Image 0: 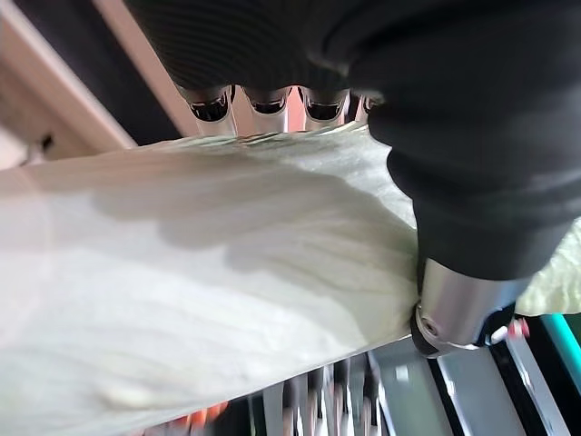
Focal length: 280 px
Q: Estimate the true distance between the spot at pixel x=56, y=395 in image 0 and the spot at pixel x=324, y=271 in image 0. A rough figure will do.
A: 9 cm
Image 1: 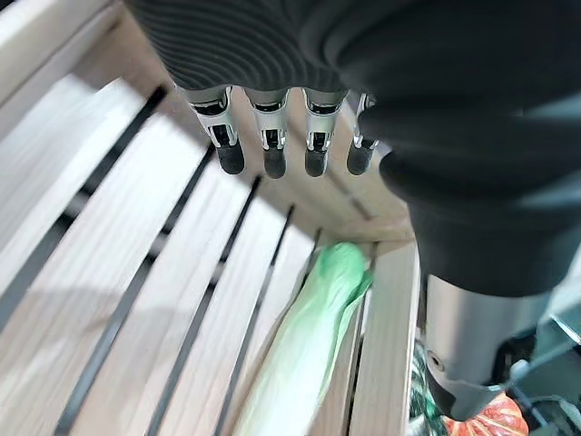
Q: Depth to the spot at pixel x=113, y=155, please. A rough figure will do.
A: 27 cm
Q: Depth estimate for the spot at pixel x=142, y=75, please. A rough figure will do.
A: 30 cm
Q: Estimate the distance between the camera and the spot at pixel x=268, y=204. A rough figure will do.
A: 41 cm
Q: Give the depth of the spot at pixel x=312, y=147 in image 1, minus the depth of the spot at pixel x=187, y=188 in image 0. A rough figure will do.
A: 5 cm
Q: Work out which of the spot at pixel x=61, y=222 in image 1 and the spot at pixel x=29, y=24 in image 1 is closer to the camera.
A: The spot at pixel x=29, y=24 in image 1
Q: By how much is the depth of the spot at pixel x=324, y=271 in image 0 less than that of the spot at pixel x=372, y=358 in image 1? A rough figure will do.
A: 29 cm
